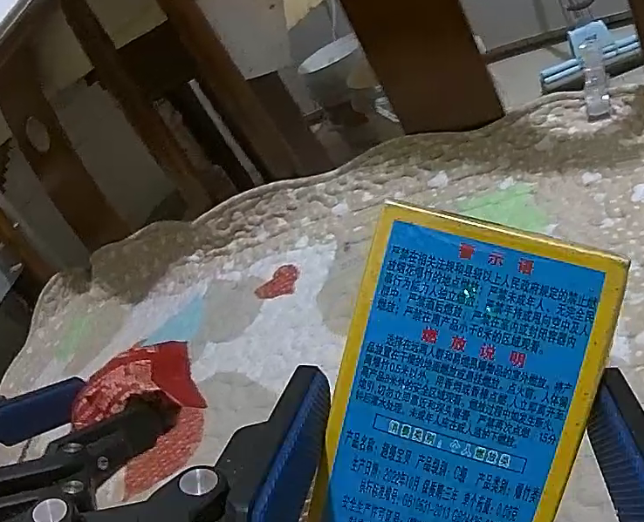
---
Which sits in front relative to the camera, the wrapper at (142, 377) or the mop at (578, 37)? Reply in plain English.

Between the wrapper at (142, 377) and the mop at (578, 37), the one that comes first in depth is the wrapper.

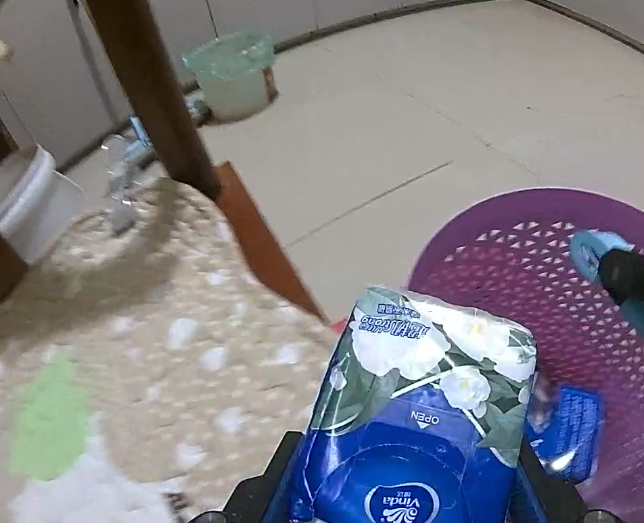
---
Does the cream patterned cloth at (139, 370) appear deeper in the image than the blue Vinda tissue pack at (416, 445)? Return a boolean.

true

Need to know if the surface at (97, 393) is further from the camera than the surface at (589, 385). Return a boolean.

false

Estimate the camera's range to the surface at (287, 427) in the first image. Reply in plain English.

The estimated depth of the surface at (287, 427) in the first image from the camera is 99 mm.

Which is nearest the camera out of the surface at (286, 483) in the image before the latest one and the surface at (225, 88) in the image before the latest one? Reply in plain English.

Of the surface at (286, 483) in the image before the latest one and the surface at (225, 88) in the image before the latest one, nearest the camera position is the surface at (286, 483) in the image before the latest one.

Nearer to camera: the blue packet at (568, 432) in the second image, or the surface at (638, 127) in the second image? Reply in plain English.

When the blue packet at (568, 432) in the second image and the surface at (638, 127) in the second image are compared by distance to the camera, the closer is the blue packet at (568, 432) in the second image.

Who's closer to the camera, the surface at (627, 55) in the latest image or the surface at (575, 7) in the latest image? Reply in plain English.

Between the surface at (575, 7) in the latest image and the surface at (627, 55) in the latest image, the nearer to the camera turns out to be the surface at (627, 55) in the latest image.

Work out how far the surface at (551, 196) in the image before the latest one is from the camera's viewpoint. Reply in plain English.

The surface at (551, 196) in the image before the latest one sits 353 mm from the camera.

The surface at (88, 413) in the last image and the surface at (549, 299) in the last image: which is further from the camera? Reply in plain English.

In terms of distance to the camera, between the surface at (88, 413) in the last image and the surface at (549, 299) in the last image the larger belongs to the surface at (549, 299) in the last image.

